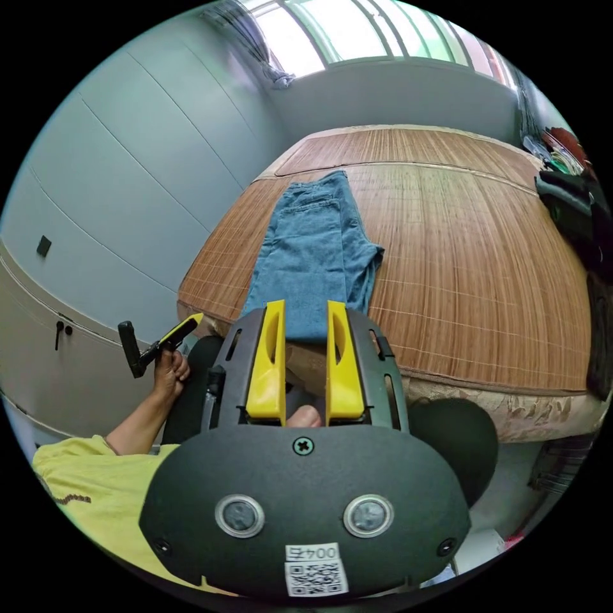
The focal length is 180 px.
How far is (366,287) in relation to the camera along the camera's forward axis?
1.282 ft

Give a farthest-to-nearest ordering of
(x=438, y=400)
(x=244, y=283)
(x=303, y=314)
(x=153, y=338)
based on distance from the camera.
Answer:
(x=153, y=338) → (x=244, y=283) → (x=303, y=314) → (x=438, y=400)

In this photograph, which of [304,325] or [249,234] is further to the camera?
[249,234]

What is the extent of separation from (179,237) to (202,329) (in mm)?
1022

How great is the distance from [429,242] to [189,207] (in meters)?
1.575

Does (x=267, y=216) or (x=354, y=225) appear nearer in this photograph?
(x=354, y=225)

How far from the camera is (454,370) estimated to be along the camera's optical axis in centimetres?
26.7

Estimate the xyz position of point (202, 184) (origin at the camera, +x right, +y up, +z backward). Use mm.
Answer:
(-853, 1044, -1093)

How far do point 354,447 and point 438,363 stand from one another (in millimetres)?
349

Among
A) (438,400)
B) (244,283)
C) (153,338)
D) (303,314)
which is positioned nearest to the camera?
(438,400)

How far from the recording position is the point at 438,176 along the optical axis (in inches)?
18.16

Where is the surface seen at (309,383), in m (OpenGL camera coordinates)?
(0.007, -0.178, -0.424)

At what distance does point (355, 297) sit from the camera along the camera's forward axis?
1.277ft

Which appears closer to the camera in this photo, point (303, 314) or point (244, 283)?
point (303, 314)

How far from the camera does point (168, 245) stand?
1050 millimetres

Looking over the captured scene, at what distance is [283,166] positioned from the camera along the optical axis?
2.846ft

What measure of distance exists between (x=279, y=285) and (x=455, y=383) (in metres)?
0.483

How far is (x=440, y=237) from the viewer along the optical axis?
0.380 metres

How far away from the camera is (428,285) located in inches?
13.72

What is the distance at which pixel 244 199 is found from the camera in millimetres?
804

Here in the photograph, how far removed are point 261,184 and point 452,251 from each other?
0.968m

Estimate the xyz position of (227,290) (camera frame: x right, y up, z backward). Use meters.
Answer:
(-0.272, 0.074, -0.577)

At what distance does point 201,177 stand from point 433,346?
5.831ft
